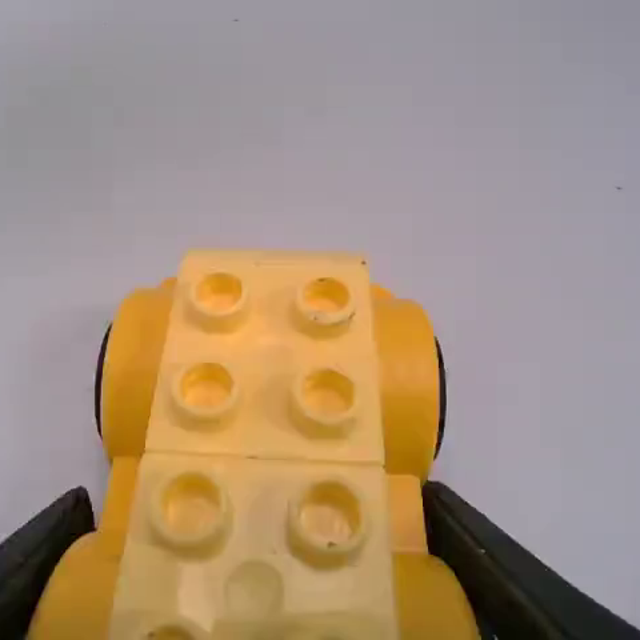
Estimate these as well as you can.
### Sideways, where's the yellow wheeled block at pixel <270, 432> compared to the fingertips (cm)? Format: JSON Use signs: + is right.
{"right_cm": 0.2}

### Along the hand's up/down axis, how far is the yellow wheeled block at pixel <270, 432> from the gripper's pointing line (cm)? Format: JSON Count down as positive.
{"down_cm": -2.9}

